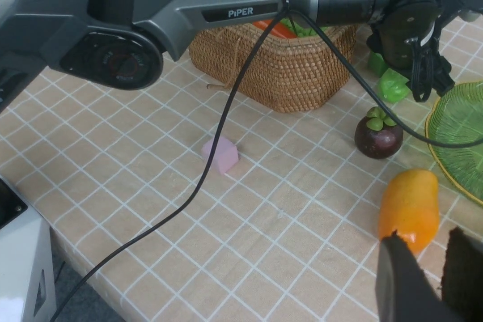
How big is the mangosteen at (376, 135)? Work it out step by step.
Physical size ≈ 6.2 cm
Edge pixels: (360, 120), (395, 152)
Apparent size = √((395 - 360)² + (152 - 120)²) = 47 px
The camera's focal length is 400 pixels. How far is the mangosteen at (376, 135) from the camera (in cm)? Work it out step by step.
Distance = focal length · physical size / apparent size = 400 · 6.2 / 47 = 52.8 cm
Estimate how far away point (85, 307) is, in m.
1.224
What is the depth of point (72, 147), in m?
0.606
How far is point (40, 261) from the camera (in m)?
0.541
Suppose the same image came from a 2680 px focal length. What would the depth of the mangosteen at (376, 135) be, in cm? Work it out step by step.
Distance = focal length · physical size / apparent size = 2680 · 6.2 / 47 = 353.5 cm
